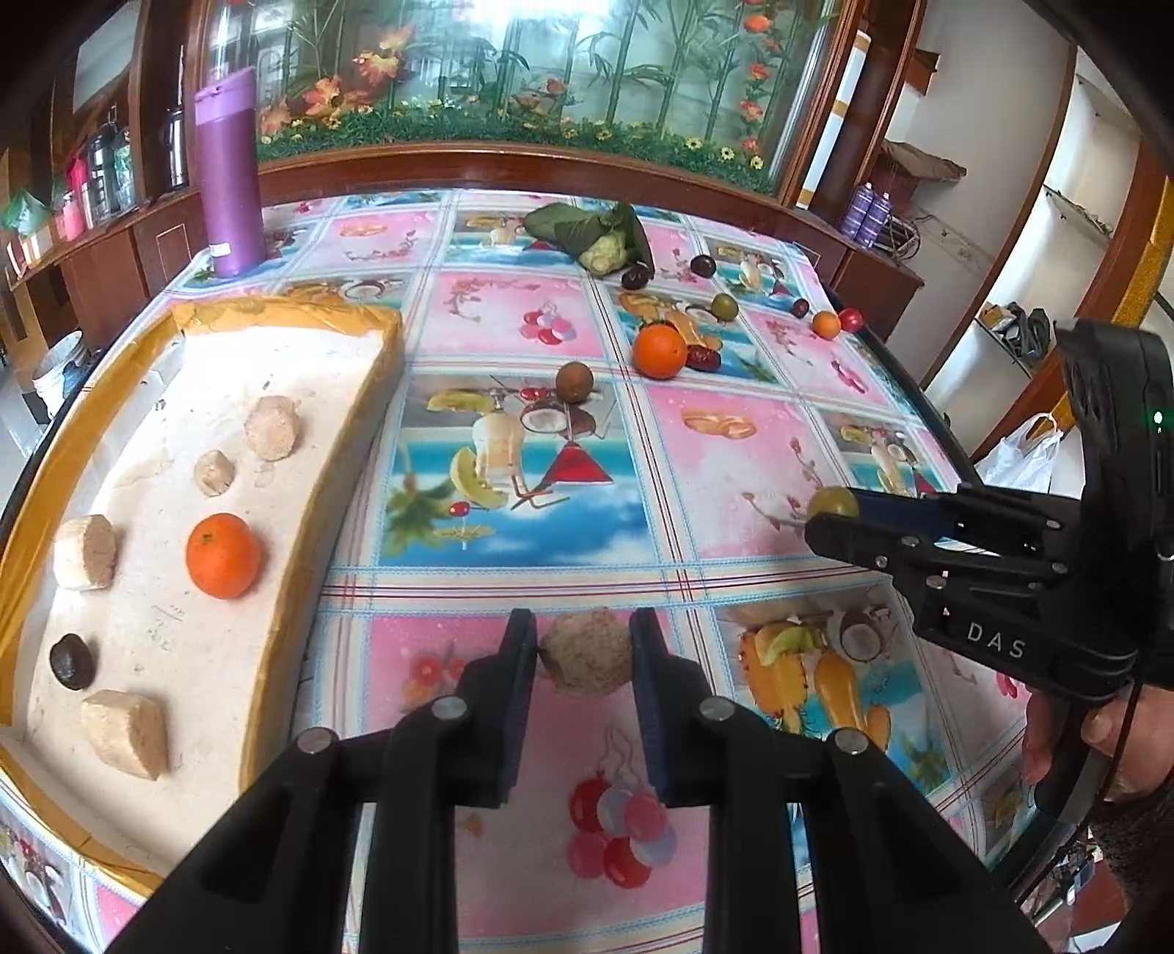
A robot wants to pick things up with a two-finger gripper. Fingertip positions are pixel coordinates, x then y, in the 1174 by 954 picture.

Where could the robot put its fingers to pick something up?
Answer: [[532, 387], [610, 398]]

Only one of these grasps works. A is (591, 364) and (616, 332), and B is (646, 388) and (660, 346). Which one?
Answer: B

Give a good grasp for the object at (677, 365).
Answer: [[602, 346], [705, 391]]

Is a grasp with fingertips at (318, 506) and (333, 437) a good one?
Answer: No

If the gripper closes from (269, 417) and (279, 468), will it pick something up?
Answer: Yes

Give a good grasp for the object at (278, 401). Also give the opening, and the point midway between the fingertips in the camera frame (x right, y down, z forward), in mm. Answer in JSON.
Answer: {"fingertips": [[232, 446], [328, 424]], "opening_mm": 58, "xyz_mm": [-157, -36, 195]}

